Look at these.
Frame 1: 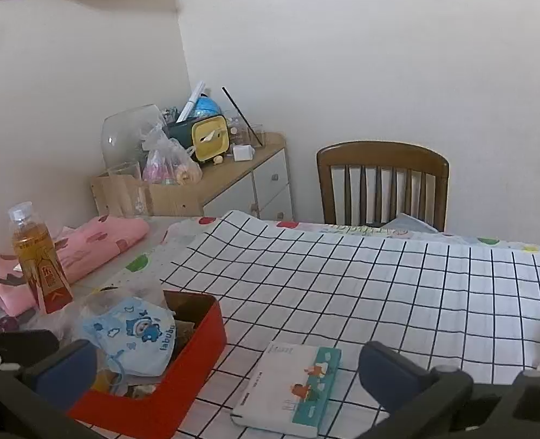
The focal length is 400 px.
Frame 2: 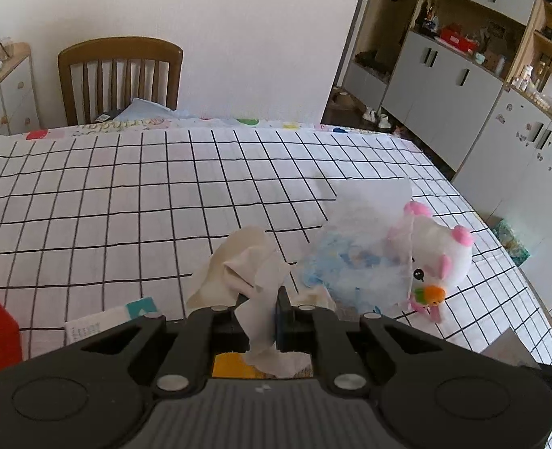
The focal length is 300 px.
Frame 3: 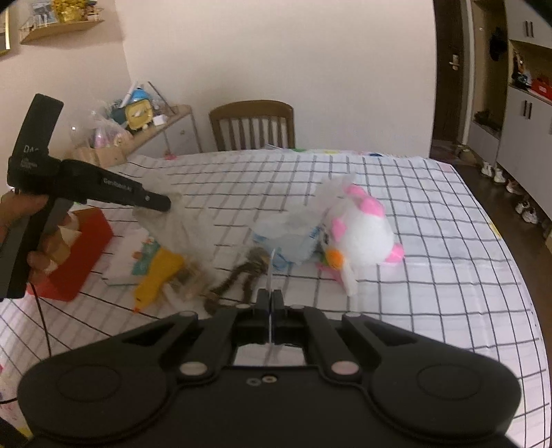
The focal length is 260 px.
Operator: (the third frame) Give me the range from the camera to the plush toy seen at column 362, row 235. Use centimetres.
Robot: That's 26.3 cm.
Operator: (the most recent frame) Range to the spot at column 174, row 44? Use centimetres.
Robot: Close to 99.9 cm.
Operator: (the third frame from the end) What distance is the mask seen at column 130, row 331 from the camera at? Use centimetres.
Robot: It's about 41.3 cm away.
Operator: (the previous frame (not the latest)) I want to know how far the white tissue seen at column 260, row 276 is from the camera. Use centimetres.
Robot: 12.9 cm or so.
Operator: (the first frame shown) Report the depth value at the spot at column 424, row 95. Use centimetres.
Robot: Close to 120.3 cm.
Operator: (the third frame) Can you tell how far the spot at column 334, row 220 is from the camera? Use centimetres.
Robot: 28.6 cm from the camera.
